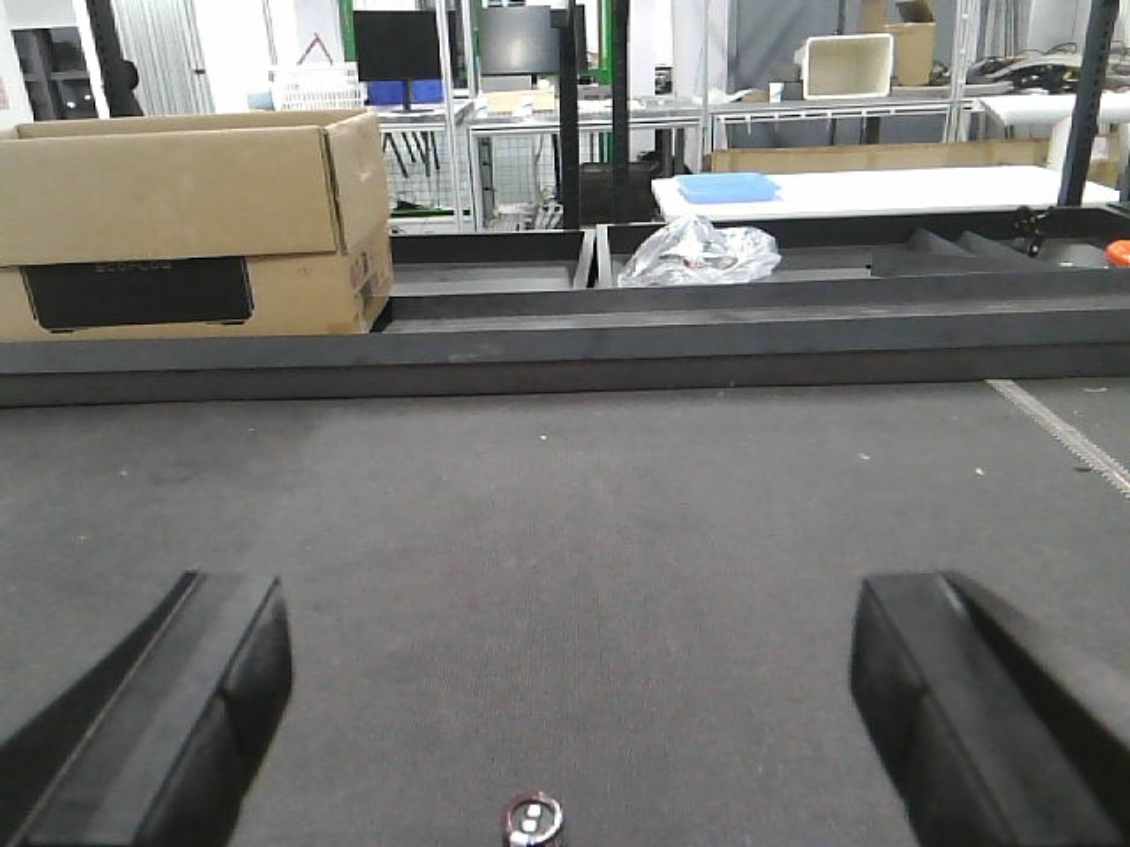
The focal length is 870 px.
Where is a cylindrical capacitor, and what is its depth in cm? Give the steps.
Pixel: (532, 819)
Endpoints: (504, 819), (562, 819)
Size in the image = 562 - 504 = 58 px
Actual size ≈ 3.1 cm
Distance from the camera = focal length * actual size / size in the image = 870 * 3.1 / 58 = 46.5 cm
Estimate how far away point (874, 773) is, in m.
0.467
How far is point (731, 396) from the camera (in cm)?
93.2
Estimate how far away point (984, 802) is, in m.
0.077
